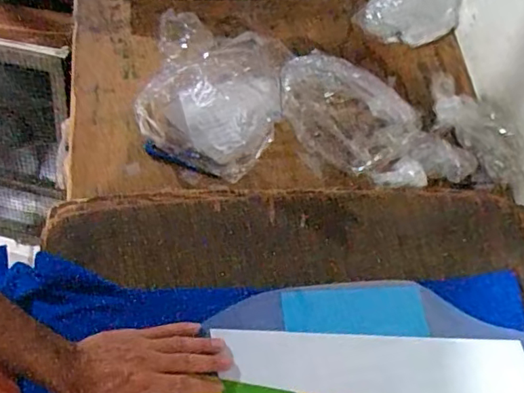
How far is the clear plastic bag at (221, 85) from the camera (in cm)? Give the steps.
Edge pixels: (250, 31), (205, 173)
Actual size ≈ 20.3 cm
Apparent size = √((250 - 205)² + (173 - 31)²) = 149 px
Focal length ≈ 530 px
Distance from the camera = focal length × actual size / apparent size = 530 × 20.3 / 149 = 72.2 cm
